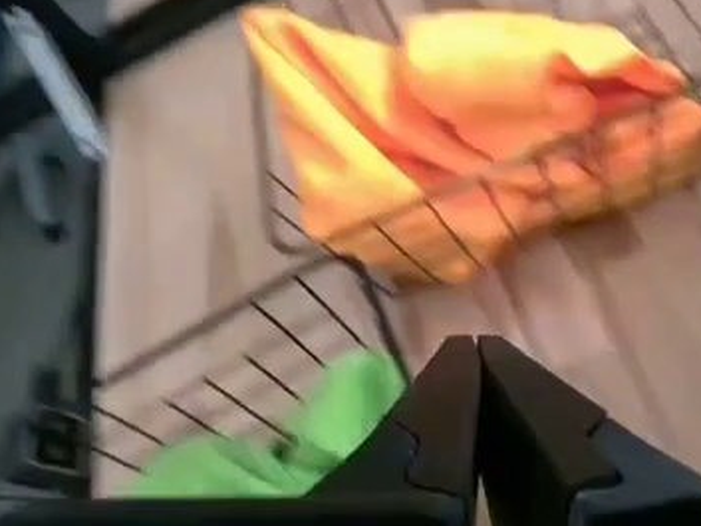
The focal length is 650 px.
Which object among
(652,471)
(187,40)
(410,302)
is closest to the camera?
(652,471)

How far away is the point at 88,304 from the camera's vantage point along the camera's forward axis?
0.563m

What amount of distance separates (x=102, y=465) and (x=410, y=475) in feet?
1.510

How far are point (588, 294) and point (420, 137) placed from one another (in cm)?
13.5

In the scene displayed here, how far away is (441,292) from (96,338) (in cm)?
29.4

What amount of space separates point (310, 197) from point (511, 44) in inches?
5.05

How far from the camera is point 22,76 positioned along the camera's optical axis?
30.82 inches

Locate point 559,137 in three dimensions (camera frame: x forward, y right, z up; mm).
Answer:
(330, 111, 66)

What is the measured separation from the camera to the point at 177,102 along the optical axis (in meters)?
0.651

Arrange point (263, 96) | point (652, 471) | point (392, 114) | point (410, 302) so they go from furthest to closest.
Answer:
point (263, 96) → point (410, 302) → point (392, 114) → point (652, 471)

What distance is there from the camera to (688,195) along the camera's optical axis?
36.6 centimetres

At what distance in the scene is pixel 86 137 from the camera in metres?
0.664

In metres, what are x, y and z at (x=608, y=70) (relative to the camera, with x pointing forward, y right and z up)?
(0.311, 0.131, 0.098)

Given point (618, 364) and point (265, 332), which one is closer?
point (618, 364)

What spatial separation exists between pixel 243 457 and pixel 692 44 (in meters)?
0.387

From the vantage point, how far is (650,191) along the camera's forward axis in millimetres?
368

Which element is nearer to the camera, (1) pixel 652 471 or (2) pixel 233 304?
(1) pixel 652 471

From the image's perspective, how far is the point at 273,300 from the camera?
474mm

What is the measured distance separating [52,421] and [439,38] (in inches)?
13.95

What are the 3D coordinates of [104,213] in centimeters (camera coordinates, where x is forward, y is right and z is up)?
(61.5, -22.3, 4.6)

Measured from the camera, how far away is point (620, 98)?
327mm

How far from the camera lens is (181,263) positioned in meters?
0.539

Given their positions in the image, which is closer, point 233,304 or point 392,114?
point 392,114
